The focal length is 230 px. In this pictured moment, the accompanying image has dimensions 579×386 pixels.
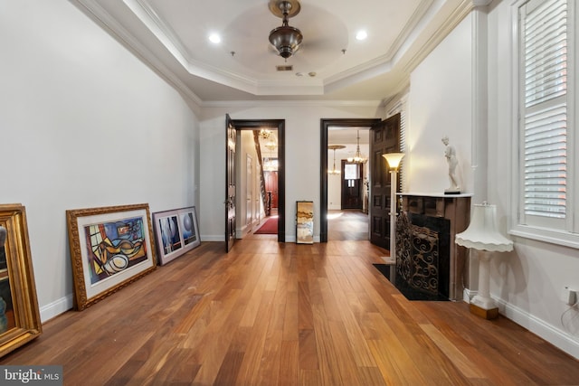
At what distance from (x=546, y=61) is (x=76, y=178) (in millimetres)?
4059

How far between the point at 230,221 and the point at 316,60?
3145 millimetres

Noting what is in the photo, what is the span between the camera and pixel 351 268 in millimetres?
3283

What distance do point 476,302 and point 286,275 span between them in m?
1.96

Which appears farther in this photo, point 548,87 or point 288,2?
point 288,2

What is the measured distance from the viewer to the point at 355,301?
2301 millimetres

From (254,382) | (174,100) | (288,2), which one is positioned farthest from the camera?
(174,100)

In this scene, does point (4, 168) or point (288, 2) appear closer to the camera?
point (4, 168)

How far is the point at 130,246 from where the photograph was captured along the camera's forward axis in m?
2.79

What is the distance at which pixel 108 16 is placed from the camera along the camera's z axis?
7.99ft

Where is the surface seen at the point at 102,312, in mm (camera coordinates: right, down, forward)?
(-1684, 1077, 2070)

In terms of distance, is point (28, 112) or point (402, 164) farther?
point (402, 164)

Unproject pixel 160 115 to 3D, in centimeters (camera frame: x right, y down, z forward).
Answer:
(-196, -118, 349)

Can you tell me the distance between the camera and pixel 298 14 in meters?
2.67

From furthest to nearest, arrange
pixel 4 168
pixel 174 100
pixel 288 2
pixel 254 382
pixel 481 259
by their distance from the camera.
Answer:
pixel 174 100, pixel 288 2, pixel 481 259, pixel 4 168, pixel 254 382

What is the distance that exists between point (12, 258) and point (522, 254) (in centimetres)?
387

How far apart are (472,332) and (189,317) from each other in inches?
91.4

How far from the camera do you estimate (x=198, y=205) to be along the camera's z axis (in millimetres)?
4867

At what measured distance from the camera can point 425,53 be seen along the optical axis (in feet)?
9.95

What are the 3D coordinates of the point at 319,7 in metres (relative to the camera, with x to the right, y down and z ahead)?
(0.34, -2.07, 2.57)

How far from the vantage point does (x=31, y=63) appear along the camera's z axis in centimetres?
179

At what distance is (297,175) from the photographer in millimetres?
4875

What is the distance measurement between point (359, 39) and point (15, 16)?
341 centimetres
